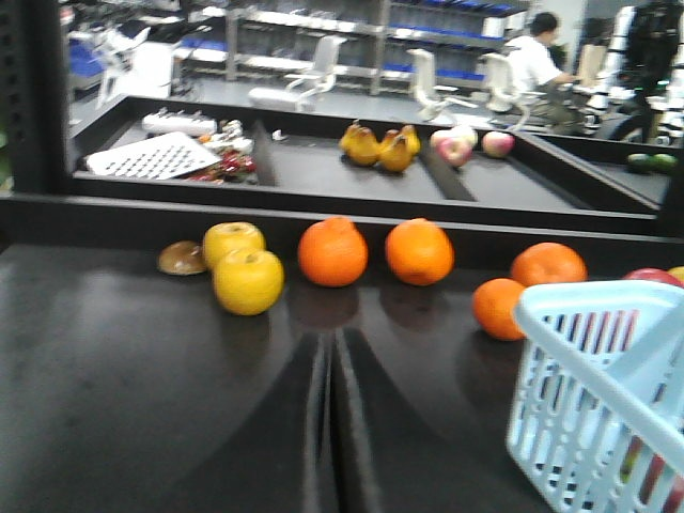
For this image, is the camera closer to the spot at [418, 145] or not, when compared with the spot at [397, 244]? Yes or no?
no
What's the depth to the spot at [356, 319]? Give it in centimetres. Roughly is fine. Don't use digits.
sixty-eight centimetres
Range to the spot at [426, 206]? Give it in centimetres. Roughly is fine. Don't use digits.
ninety-three centimetres
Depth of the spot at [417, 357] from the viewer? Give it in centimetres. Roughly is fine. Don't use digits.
sixty-one centimetres
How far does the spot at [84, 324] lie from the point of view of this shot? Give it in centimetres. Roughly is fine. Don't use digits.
fifty-eight centimetres
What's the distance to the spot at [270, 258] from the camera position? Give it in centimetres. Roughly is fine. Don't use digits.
sixty-six centimetres
